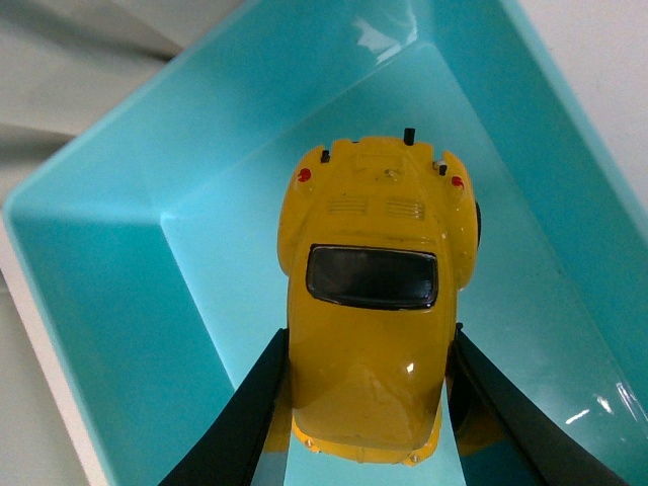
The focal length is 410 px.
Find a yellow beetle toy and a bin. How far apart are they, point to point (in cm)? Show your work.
Yellow beetle toy: at (375, 304), depth ≈ 8.1 cm
Bin: at (92, 294), depth ≈ 21.5 cm
Gap in the image plane ≈ 13.5 cm
Depth gap = 21.5 - 8.1 = 13.4 cm
Distance = √(gap in the image plane² + depth gap²) = √(13.5² + 13.4²) = 19.0 cm
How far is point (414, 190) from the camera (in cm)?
8.4
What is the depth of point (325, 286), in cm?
8.3
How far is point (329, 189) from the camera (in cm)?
8.8
